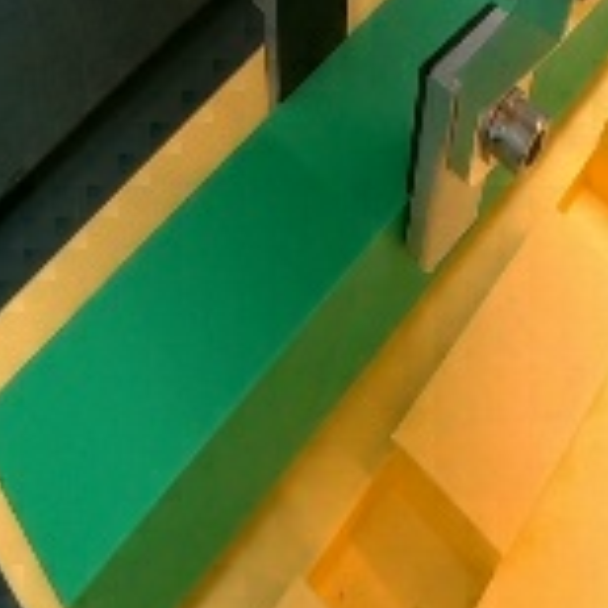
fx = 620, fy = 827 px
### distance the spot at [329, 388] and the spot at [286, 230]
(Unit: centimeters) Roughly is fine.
About 3 cm

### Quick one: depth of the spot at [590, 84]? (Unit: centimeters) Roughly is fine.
About 20 cm

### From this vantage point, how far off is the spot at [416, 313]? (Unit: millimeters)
About 175 mm

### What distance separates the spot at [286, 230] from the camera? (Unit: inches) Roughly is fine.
About 5 in

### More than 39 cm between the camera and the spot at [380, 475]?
No

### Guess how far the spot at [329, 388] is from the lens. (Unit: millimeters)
About 142 mm

